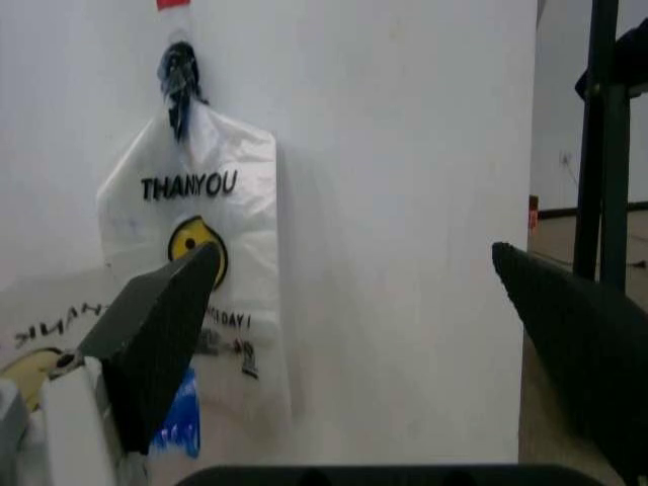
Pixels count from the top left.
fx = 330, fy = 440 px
[request] The spot at pixel (35, 297) to the spot at pixel (615, 127), how far in mm?
[reply] 1200
[request] I need to know: is the spot at pixel (292, 102) over 310 mm from the camera?
[reply] Yes
[request] How far apart, point to point, are the spot at pixel (352, 119) and the spot at pixel (292, 102) in mm?
[reply] 93
[request] What's the z-distance of the spot at pixel (508, 215) from the camera in mm?
[reply] 503
[request] Check the photo: how much farther is the spot at pixel (615, 127) than the spot at pixel (35, 297) in mm?
[reply] 184
[request] For this image, determine the depth of the spot at pixel (349, 128). Give it in mm.
[reply] 492
